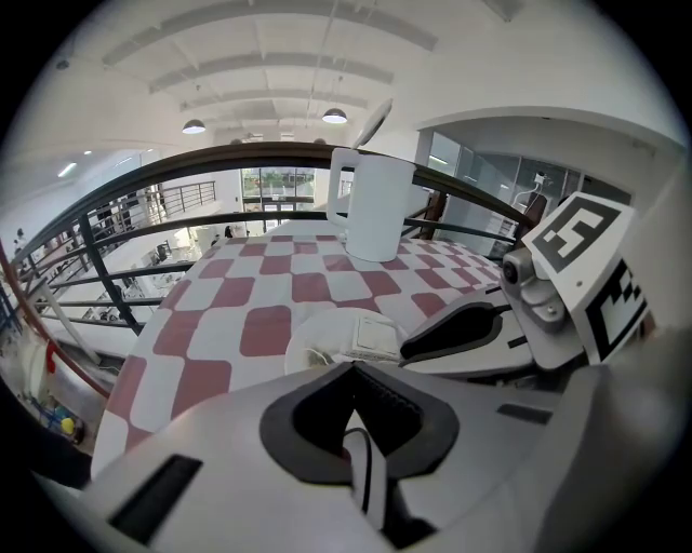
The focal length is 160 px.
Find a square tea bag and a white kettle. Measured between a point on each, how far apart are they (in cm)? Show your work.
Square tea bag: pixel (373, 337), depth ≈ 16.5 cm
White kettle: pixel (377, 205), depth ≈ 32.7 cm
Offset across the image ≈ 22.1 cm
Depth offset = 32.7 − 16.5 = 16.2 cm
Total distance = √(offset across the image² + depth offset²) = √(22.1² + 16.2²) = 27.4 cm
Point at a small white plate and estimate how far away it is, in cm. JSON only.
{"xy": [306, 331], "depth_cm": 18.6}
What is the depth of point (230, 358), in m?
0.151
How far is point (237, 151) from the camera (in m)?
0.358
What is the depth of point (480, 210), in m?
3.055
